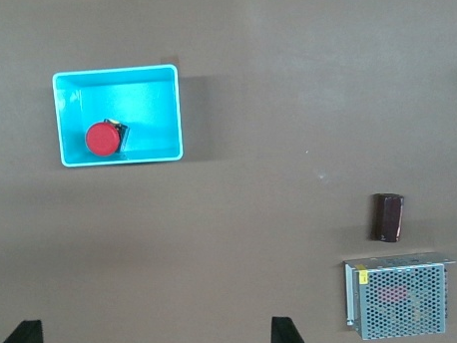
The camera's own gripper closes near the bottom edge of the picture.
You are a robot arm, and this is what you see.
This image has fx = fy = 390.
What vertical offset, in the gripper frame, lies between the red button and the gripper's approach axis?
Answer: 87 millimetres up
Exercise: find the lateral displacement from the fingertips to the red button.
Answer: 83 millimetres left
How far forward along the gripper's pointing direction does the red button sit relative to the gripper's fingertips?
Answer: 284 millimetres
